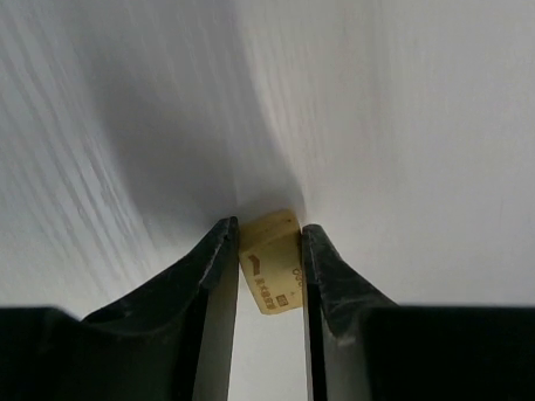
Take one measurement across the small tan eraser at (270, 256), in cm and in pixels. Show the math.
True span: about 3.3 cm
Edge pixels: (268, 214), (273, 313)
Span in pixels = sqrt((273 - 268)^2 + (313 - 214)^2) = 99 px
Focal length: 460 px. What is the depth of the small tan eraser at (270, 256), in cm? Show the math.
Distance = focal length * true span / span in pixels = 460 * 3.3 / 99 = 15.3 cm
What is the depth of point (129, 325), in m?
0.067
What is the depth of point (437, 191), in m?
0.164
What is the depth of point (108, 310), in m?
0.077
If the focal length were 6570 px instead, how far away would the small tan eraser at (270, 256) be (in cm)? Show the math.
Distance = focal length * true span / span in pixels = 6570 * 3.3 / 99 = 219.0 cm
